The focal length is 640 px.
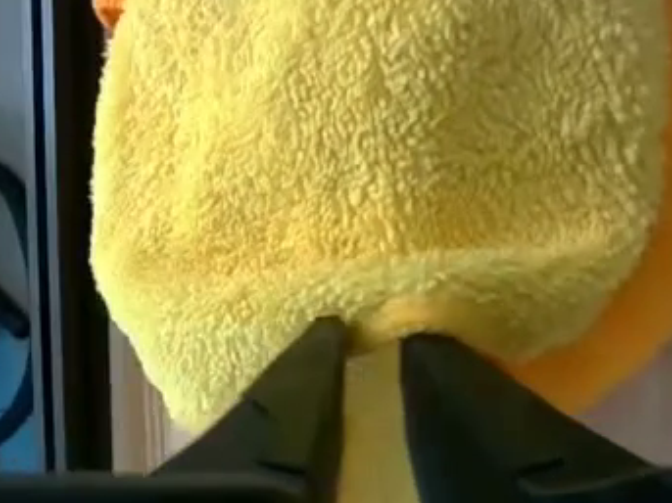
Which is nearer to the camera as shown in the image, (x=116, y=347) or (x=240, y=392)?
(x=240, y=392)

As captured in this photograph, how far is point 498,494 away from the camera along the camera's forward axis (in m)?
0.065

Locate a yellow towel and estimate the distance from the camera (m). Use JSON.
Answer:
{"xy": [373, 116], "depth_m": 0.112}

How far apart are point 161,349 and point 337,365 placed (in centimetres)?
6.8

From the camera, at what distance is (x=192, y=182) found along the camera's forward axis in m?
0.140

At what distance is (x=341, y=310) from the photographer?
11.5cm

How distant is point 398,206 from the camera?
0.368 ft

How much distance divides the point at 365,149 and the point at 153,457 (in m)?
0.160

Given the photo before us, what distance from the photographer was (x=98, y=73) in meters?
0.220

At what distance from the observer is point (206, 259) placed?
0.451ft

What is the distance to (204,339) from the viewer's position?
0.134 metres

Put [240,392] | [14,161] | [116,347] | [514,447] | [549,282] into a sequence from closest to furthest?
1. [514,447]
2. [549,282]
3. [240,392]
4. [116,347]
5. [14,161]

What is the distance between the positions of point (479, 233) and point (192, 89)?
7.3cm

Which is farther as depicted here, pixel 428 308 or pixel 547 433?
pixel 428 308

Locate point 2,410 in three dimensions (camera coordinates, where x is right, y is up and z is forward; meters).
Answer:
(-1.042, -0.496, 1.955)

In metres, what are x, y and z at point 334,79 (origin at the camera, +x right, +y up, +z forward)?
(0.000, 0.032, 0.116)

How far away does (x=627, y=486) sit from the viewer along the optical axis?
0.044 metres

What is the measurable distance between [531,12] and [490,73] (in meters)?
0.012
